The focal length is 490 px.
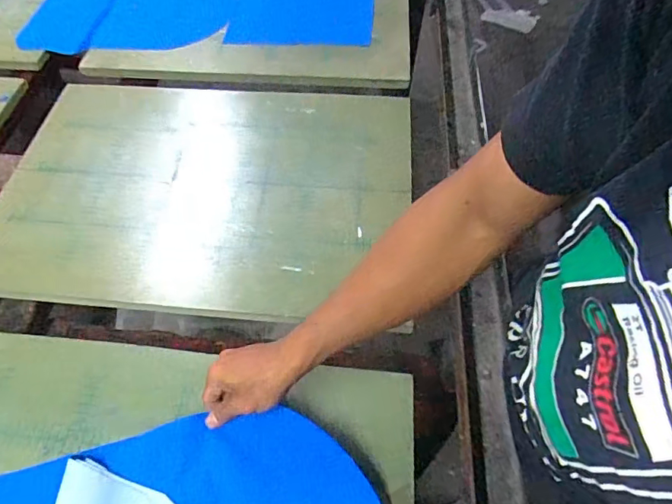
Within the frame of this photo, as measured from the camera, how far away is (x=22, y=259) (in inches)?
25.98

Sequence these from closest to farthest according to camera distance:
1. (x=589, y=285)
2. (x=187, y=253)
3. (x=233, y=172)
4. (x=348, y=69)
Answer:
1. (x=589, y=285)
2. (x=187, y=253)
3. (x=233, y=172)
4. (x=348, y=69)

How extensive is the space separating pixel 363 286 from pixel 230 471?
0.808 ft

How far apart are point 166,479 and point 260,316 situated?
0.22 meters

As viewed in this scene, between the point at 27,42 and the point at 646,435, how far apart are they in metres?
1.44

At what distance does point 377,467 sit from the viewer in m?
0.54

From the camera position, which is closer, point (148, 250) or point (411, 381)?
point (411, 381)

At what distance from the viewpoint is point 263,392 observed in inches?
18.94

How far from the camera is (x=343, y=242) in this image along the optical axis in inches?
27.81

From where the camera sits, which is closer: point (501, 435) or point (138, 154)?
point (501, 435)

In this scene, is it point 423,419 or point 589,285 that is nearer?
point 589,285

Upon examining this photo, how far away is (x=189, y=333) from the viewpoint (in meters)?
0.73

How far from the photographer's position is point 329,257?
69.1 centimetres

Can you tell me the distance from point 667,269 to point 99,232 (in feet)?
2.25

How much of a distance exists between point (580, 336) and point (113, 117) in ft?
2.60

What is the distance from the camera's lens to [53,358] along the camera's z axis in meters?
0.59

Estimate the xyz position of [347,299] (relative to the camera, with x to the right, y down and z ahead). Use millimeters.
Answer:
(10, 44, 468)

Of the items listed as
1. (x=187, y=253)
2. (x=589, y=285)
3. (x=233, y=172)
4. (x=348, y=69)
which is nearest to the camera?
(x=589, y=285)

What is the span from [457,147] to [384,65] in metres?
0.25

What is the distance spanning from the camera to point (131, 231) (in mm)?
712

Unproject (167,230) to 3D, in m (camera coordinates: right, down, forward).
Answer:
(-0.249, -0.032, 0.710)

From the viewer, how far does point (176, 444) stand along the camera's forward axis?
0.52 metres

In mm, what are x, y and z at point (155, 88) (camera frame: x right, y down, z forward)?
(-336, -304, 884)
